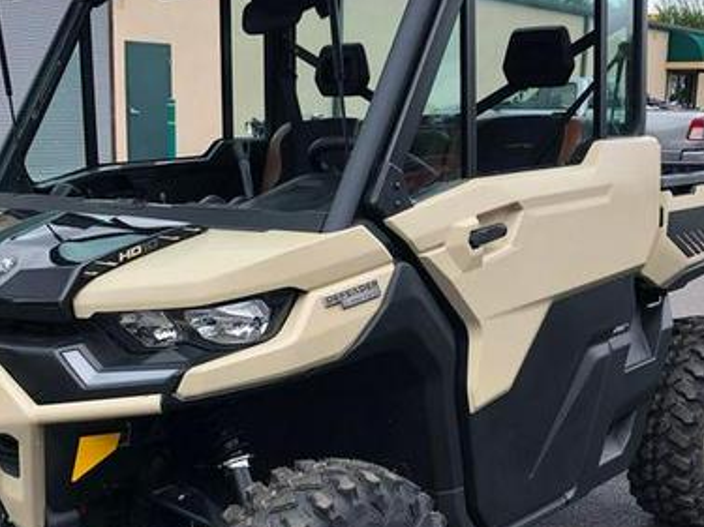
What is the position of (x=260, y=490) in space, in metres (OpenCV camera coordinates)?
(-0.22, 0.54, 2.50)

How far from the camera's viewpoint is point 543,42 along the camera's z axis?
131 inches

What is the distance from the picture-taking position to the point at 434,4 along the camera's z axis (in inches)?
109

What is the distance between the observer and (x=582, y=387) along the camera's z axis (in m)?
3.31

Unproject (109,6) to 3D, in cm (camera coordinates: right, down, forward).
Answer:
(-94, -100, 401)

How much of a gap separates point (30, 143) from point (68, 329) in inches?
52.7

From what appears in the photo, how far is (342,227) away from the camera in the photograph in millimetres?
2547

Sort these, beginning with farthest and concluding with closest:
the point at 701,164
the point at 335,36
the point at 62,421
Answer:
the point at 701,164
the point at 335,36
the point at 62,421

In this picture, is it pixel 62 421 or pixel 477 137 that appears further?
pixel 477 137

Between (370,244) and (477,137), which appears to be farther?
(477,137)

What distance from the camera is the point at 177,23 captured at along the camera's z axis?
6505 mm

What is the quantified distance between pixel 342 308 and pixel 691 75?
4130 cm

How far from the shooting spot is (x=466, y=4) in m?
2.90

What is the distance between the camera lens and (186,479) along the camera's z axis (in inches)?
113

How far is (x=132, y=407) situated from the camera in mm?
2265

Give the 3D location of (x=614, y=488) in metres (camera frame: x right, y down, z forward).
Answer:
(1.15, 0.99, 4.66)

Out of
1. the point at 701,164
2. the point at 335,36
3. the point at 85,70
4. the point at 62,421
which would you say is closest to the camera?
the point at 62,421

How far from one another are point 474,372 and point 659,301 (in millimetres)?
1319

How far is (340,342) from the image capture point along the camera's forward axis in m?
2.49

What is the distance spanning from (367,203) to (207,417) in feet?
2.29

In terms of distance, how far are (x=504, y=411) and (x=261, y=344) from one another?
3.02 ft

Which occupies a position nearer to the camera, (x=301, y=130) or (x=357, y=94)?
(x=357, y=94)

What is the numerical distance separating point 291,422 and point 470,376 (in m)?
0.53
